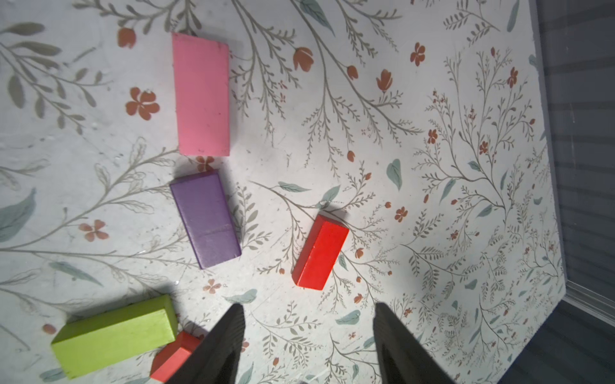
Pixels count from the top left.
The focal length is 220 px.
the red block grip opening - 0.032 metres
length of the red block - 0.062 metres
